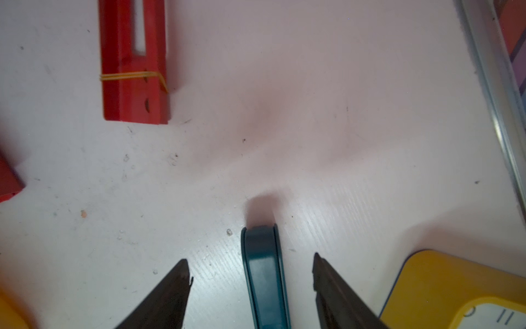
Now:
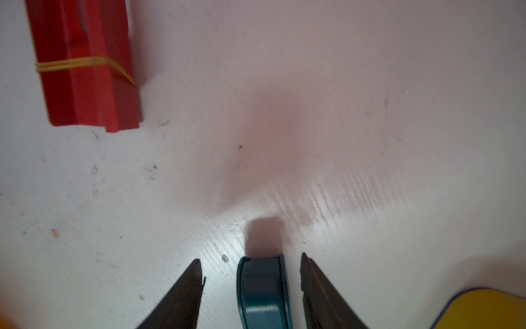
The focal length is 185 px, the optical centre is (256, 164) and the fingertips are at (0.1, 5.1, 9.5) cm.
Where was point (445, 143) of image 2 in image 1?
[389, 138]
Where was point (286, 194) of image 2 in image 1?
[278, 177]
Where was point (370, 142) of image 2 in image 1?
[337, 137]
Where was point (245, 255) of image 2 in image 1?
[246, 226]
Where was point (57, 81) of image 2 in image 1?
[112, 88]
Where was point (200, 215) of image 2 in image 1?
[210, 195]
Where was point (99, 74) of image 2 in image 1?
[148, 84]
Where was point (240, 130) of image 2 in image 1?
[244, 127]
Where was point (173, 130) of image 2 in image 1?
[193, 127]
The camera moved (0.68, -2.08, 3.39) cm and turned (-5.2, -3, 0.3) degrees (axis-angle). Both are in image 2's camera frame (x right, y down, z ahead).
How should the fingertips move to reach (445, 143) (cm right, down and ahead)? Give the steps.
Match in image 1: (389, 138)
Lens distortion: small
With the camera's turn undone = (389, 138) rotated by (5.2, 3, -0.3) degrees = (407, 118)
Shift in x = 407 − 445 = -38 px
Pixels from centre = 407 − 256 = 151 px
Depth = (focal length × move right − pixels from centre × move ahead) ÷ shift = (185 × 0.68 − 151 × 3.39) ÷ (-38) = (125.8 − 511.89) ÷ (-38) = -386.09 ÷ (-38) = 10.2 cm
Right of the camera = (x − centre x) × depth ÷ focal length = (445 − 256) × 10.2 ÷ 185 = 10.4 cm
Down from the camera = (y − centre y) × depth ÷ focal length = (143 − 164) × 10.2 ÷ 185 = -1.2 cm
Offset = (right, down, depth) − fingertips = (10.4, -1.2, 10.2) − (0.1, 5.1, 9.5) = (10.3, -6.3, 0.7) cm
Is that point where the fingertips would close? no
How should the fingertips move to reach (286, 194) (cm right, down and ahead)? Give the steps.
Match in image 1: (278, 177)
Lens distortion: small
With the camera's turn undone = (278, 177) rotated by (5.2, 3, -0.3) degrees = (288, 160)
Shift in y = 160 − 194 = -34 px
Pixels from centre = 160 − 164 = -4 px
Depth = (focal length × move down − pixels from centre × move ahead) ÷ shift = (185 × (-2.08) − (-4) × 3.39) ÷ (-34) = (-384.8 − (-13.56)) ÷ (-34) = -371.24 ÷ (-34) = 10.9 cm
Right of the camera = (x − centre x) × depth ÷ focal length = (286 − 256) × 10.9 ÷ 185 = 1.8 cm
Down from the camera = (y − centre y) × depth ÷ focal length = (194 − 164) × 10.9 ÷ 185 = 1.8 cm
Offset = (right, down, depth) − fingertips = (1.8, 1.8, 10.9) − (0.1, 5.1, 9.5) = (1.7, -3.3, 1.4) cm
Is that point where the fingertips would close? no
